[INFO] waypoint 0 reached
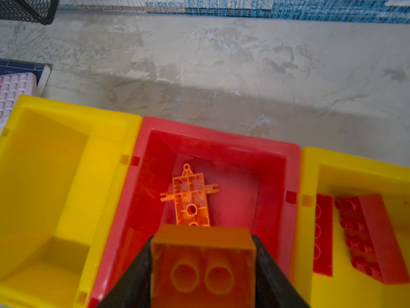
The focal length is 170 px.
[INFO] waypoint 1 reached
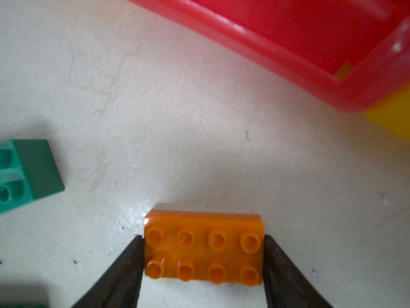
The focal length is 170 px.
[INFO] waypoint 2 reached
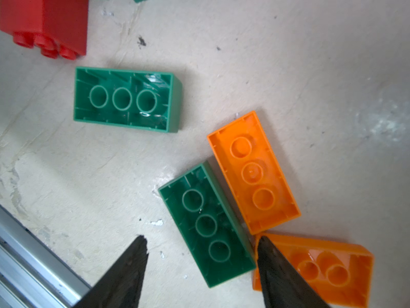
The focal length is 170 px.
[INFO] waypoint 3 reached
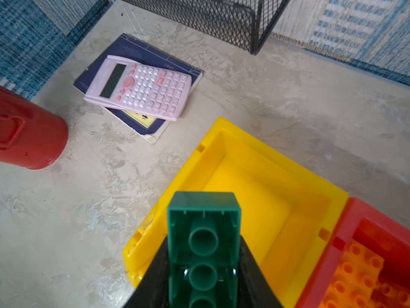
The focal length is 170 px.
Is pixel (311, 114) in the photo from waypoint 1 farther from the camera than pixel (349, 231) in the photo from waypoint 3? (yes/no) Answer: No.
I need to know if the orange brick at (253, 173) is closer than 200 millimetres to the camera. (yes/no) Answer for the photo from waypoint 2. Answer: Yes.
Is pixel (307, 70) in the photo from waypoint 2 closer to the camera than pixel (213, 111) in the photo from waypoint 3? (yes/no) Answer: Yes.
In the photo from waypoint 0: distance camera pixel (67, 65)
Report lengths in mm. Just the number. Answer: 253
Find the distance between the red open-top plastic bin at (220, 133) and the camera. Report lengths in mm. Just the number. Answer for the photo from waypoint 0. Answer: 128
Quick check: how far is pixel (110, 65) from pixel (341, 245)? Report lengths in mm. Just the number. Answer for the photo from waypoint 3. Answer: 350
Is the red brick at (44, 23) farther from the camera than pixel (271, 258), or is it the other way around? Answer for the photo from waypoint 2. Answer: red brick at (44, 23)
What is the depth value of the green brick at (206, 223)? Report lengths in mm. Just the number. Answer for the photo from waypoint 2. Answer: 111
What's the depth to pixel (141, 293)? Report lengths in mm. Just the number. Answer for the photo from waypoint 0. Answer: 70
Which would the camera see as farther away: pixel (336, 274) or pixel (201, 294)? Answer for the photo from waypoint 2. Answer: pixel (201, 294)
